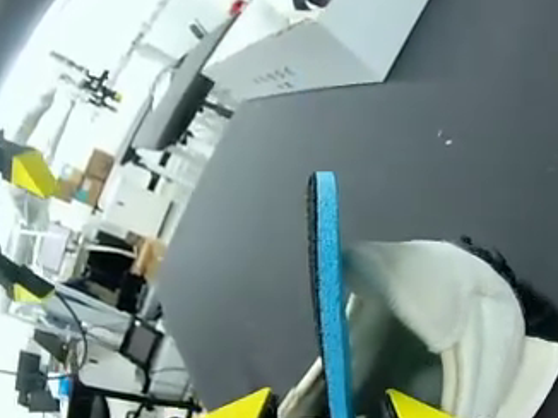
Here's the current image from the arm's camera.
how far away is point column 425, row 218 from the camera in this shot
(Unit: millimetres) 241 millimetres
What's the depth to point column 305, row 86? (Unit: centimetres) 47 centimetres
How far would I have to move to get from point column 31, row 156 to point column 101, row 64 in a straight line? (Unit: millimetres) 4463 millimetres
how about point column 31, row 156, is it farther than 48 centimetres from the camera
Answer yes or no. no
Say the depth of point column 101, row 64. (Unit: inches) 149 inches
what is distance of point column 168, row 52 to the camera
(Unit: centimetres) 415 centimetres
